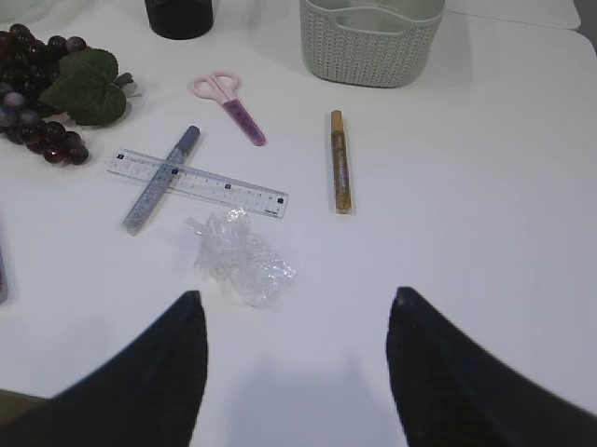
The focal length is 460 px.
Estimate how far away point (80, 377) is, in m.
0.321
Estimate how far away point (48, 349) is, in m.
0.331
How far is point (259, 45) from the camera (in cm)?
57.1
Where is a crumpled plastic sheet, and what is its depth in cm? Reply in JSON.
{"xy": [238, 256], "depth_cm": 38.5}
